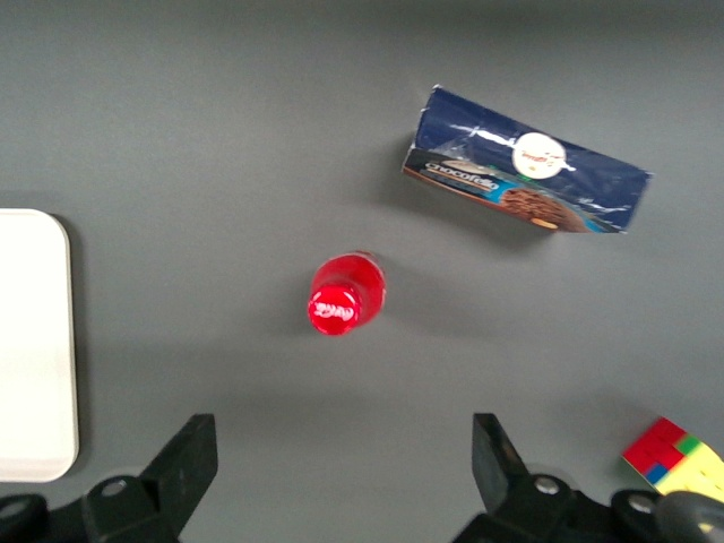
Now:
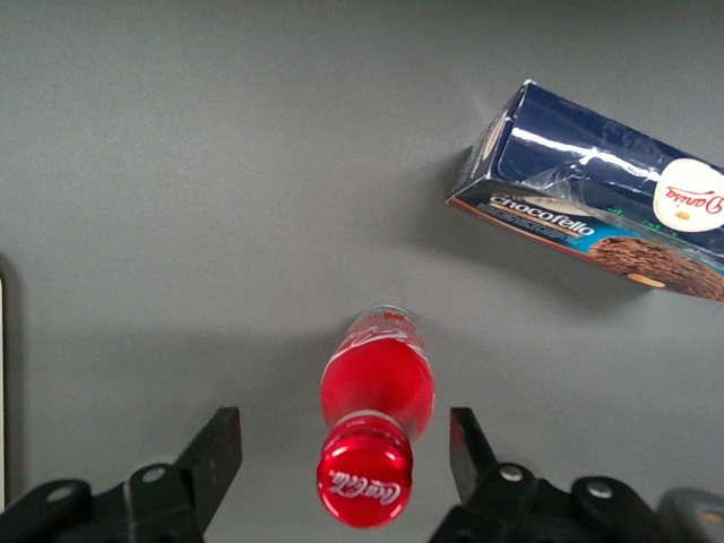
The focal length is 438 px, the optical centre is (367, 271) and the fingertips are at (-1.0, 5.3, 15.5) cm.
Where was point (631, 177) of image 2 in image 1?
[499, 144]
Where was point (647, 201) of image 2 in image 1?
[509, 160]
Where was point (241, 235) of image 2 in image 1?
[250, 200]
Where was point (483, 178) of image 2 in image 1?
[411, 148]
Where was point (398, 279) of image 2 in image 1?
[368, 230]
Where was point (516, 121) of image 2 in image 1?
[428, 111]
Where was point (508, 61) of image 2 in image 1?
[444, 66]
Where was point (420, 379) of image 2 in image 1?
[378, 285]
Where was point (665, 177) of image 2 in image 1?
[519, 144]
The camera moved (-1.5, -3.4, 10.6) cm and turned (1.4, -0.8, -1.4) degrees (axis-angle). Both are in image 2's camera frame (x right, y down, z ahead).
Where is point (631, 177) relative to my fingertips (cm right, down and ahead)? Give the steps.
In image 1: (499, 144)
Lens distortion: small
With the camera's turn undone = (499, 144) rotated by (-1.4, 0.8, 1.4) degrees = (508, 158)
Parallax in x = 508 - 631 = -123 px
Pixels from centre = 508 - 367 = 141 px
Depth = (focal length * move right - pixels from centre * move ahead) / parallax = (438 * (-1.5) - 141 * 10.6) / (-123) = (-657 - 1494.6) / (-123) = -2151.6 / (-123) = 17.5 cm
Right of the camera ~ 10.7 cm
Down from the camera ~ -3.8 cm
Offset = (right, down, depth) - fingertips = (10.7, -3.8, 17.5) - (-1.0, 5.3, 15.5) = (11.7, -9.1, 2.0) cm
Between the fingers? no
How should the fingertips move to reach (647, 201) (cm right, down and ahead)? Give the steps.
In image 1: (509, 160)
Lens distortion: small
With the camera's turn undone = (509, 160) rotated by (-1.4, 0.8, 1.4) degrees = (517, 174)
Parallax in x = 517 - 647 = -130 px
Pixels from centre = 517 - 367 = 150 px
Depth = (focal length * move right - pixels from centre * move ahead) / parallax = (438 * (-1.5) - 150 * 10.6) / (-130) = (-657 - 1590) / (-130) = -2247 / (-130) = 17.3 cm
Right of the camera = (x - centre x) * depth / focal length = (647 - 367) * 17.3 / 438 = 11.1 cm
Down from the camera = (y - centre y) * depth / focal length = (201 - 271) * 17.3 / 438 = -2.8 cm
Offset = (right, down, depth) - fingertips = (11.1, -2.8, 17.3) - (-1.0, 5.3, 15.5) = (12.1, -8.1, 1.8) cm
Between the fingers? no
